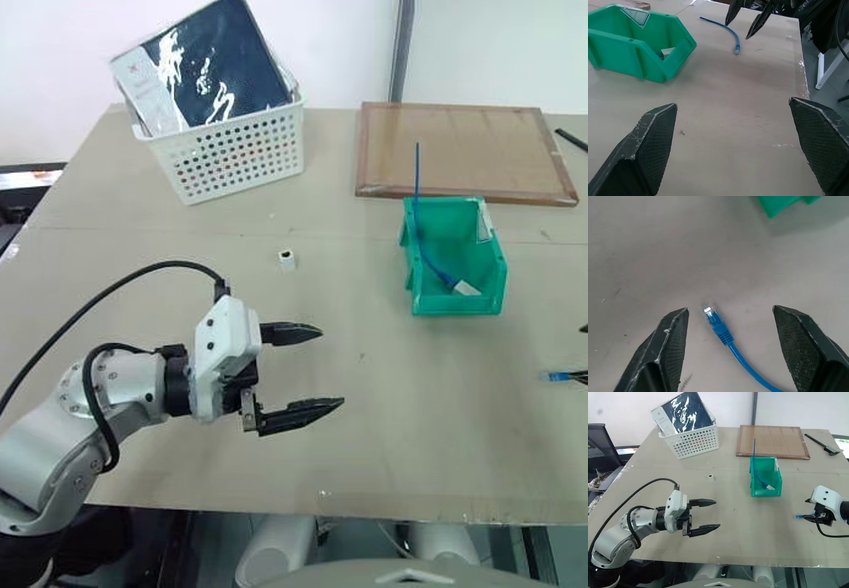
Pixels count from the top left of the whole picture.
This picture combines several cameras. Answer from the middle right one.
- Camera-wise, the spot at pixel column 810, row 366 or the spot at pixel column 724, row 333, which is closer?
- the spot at pixel column 810, row 366
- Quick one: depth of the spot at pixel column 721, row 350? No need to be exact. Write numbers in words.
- fourteen centimetres
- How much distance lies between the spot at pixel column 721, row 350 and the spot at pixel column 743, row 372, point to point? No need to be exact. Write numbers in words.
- three centimetres
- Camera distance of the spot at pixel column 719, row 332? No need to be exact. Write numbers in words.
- fourteen centimetres
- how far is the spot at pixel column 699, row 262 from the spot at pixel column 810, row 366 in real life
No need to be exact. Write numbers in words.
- twelve centimetres
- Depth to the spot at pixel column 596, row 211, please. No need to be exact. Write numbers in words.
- fourteen centimetres
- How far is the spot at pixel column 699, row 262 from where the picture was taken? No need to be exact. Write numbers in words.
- fifteen centimetres
